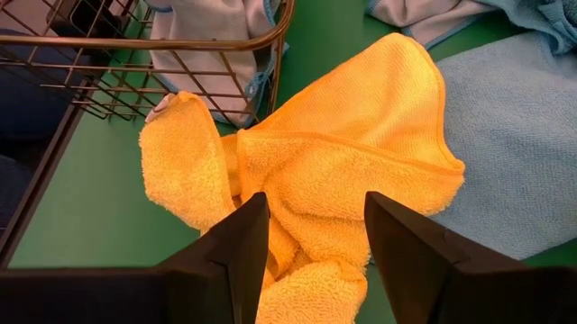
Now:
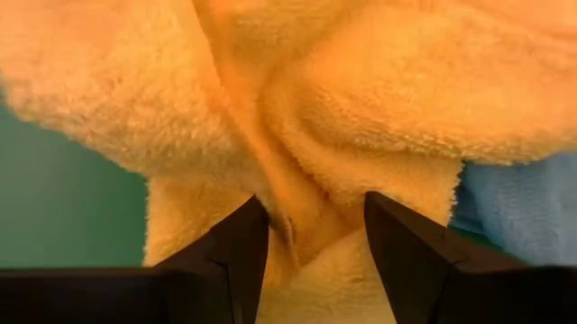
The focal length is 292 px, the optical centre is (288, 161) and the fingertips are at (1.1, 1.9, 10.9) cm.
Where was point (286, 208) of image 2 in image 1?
[273, 249]
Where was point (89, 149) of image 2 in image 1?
[174, 215]
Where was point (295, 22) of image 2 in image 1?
[274, 157]
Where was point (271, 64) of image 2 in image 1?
[266, 173]
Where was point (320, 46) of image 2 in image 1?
[290, 164]
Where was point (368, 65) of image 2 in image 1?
[311, 174]
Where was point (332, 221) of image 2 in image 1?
[301, 259]
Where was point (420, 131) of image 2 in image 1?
[338, 206]
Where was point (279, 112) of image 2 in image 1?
[271, 196]
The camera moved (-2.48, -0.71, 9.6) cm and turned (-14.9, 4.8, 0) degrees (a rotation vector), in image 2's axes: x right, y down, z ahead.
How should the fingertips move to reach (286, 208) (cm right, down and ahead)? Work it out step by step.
Match in image 1: (273, 249)
Lens distortion: small
With the camera's turn undone = (273, 249) rotated by (14.9, -4.8, 0) degrees = (249, 171)
Disparity in x = 249 − 286 = -37 px
Pixels from centre = 249 − 288 = -39 px
Depth = (focal length × move right − pixels from centre × move ahead) / disparity = (292 × (-2.48) − (-39) × 9.6) / (-37) = (-724.16 − (-374.4)) / (-37) = -349.76 / (-37) = 9.5 cm
Right of the camera = (x − centre x) × depth / focal length = (286 − 288) × 9.5 / 292 = -0.1 cm
Down from the camera = (y − centre y) × depth / focal length = (208 − 161) × 9.5 / 292 = 1.5 cm
Offset = (right, down, depth) − fingertips = (-0.1, 1.5, 9.5) − (1.1, 1.9, 10.9) = (-1.2, -0.4, -1.4) cm
Between the fingers? yes
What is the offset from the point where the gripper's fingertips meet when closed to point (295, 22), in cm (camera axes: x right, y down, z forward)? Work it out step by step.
Match in image 1: (274, 157)
Lens distortion: small
With the camera's turn undone = (274, 157) rotated by (14.9, -4.8, 0) degrees = (248, 79)
Disparity in y = 79 − 22 = 57 px
Pixels from centre = 79 − 161 = -82 px
Depth = (focal length × move down − pixels from centre × move ahead) / disparity = (292 × (-0.71) − (-82) × 9.6) / 57 = (-207.32 − (-787.2)) / 57 = 579.88 / 57 = 10.2 cm
Right of the camera = (x − centre x) × depth / focal length = (295 − 288) × 10.2 / 292 = 0.2 cm
Down from the camera = (y − centre y) × depth / focal length = (22 − 161) × 10.2 / 292 = -4.9 cm
Offset = (right, down, depth) − fingertips = (0.2, -4.9, 10.2) − (1.1, 1.9, 10.9) = (-0.9, -6.8, -0.7) cm
Between the fingers? no
